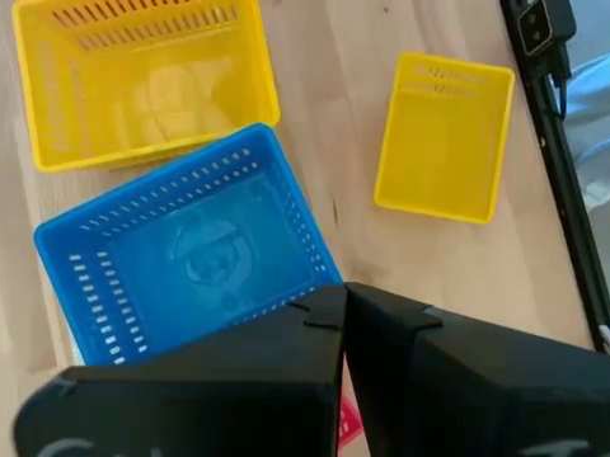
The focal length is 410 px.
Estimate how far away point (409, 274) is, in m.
0.44
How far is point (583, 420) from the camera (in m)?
0.04
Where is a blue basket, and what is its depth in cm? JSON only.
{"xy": [128, 249], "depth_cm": 28.7}
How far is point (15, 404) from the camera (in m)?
0.44
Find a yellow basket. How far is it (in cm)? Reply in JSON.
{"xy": [450, 100], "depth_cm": 44.9}
